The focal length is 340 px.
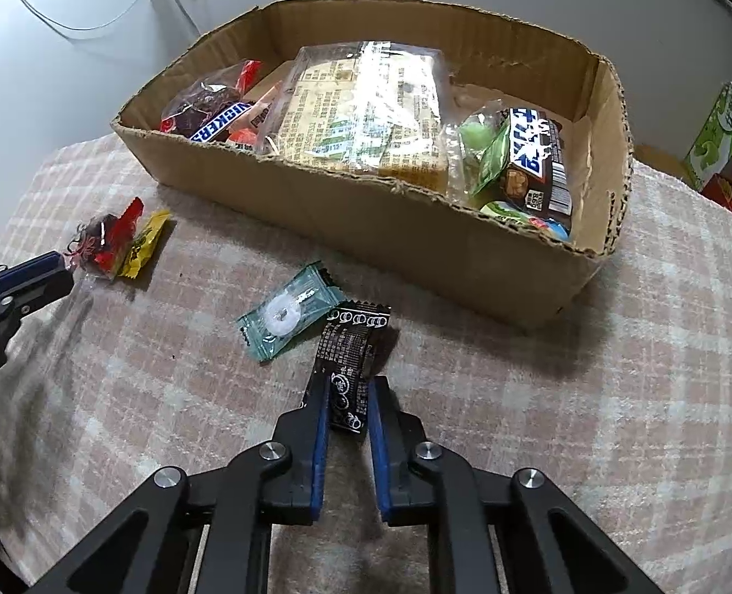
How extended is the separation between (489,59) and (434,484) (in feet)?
0.759

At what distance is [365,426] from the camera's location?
123mm

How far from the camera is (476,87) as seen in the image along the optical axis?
0.190 m

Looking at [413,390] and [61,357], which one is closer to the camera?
[413,390]

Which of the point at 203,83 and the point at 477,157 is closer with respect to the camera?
the point at 477,157

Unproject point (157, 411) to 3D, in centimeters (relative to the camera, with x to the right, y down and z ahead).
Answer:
(-9.8, 5.5, 13.2)

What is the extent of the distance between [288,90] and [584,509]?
236mm

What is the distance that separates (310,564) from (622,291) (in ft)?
0.601

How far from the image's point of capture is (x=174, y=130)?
0.519ft

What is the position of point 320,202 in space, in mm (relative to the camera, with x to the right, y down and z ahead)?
(-15, -33, 113)

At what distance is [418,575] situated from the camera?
9.5 cm

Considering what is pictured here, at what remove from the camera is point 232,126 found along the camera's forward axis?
168 mm

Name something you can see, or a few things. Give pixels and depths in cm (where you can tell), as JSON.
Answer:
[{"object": "teal mint wrapper", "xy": [288, 312], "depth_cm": 14.1}, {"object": "large clear cracker pack", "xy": [370, 112]}, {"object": "black wrapper", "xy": [351, 370], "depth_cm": 12.3}, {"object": "checked tablecloth", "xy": [645, 392]}]

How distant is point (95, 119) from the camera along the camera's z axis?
366mm

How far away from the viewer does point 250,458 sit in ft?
0.237

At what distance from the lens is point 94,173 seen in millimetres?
224

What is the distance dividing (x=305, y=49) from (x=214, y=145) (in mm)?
104

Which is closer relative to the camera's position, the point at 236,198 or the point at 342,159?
the point at 342,159
